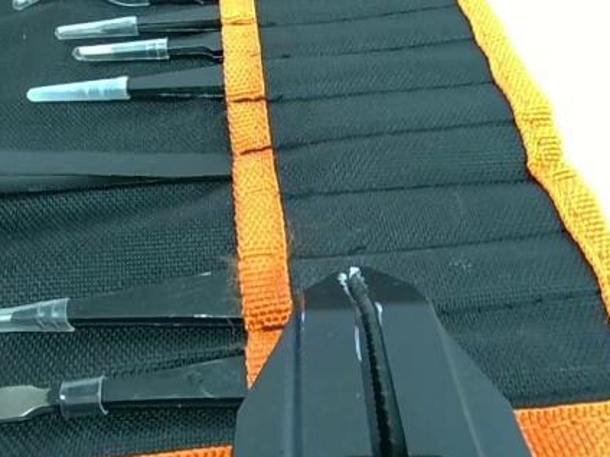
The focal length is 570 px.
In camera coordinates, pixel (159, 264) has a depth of 11.6 cm.
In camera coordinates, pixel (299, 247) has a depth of 11.7 cm.
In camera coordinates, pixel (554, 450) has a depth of 9.4 cm.
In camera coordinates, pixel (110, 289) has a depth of 11.0 cm.
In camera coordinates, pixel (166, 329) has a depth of 10.3 cm.
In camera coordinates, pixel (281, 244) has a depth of 11.7 cm.
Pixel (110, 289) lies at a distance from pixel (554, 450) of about 8.6 cm.
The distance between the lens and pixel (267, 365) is 7.1 cm.
